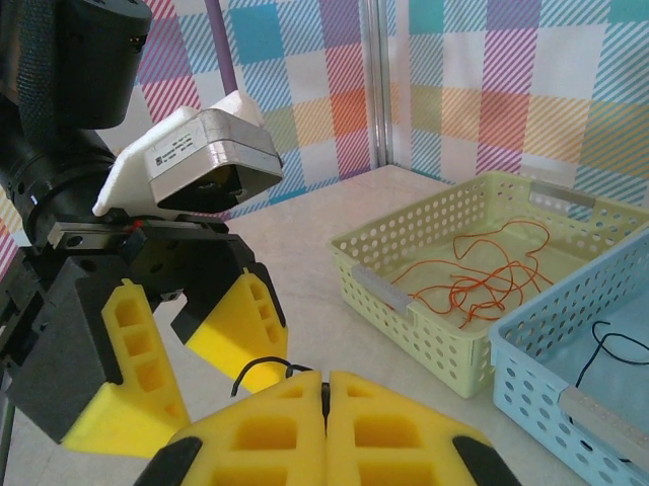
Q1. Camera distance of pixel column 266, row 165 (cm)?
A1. Around 15.9 cm

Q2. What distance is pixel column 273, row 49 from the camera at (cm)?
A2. Around 72.0 cm

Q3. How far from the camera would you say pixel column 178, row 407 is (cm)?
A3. Around 13.9 cm

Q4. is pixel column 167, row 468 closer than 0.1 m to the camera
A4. Yep

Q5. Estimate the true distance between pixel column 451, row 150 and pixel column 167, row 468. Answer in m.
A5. Around 0.775 m

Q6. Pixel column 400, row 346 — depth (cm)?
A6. Around 40.8 cm

